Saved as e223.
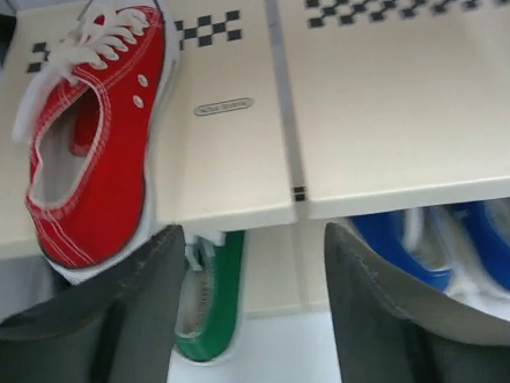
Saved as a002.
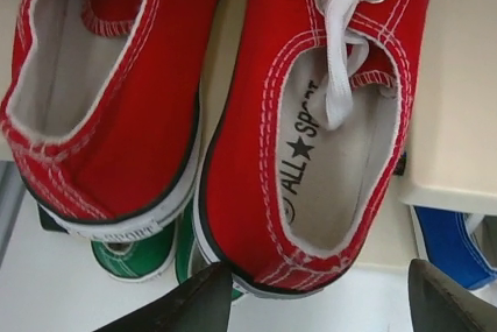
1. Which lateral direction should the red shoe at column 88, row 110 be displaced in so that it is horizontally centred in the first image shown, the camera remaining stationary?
Right.
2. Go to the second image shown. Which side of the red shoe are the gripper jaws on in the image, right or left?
Right.
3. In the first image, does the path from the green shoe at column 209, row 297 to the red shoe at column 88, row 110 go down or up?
Up.
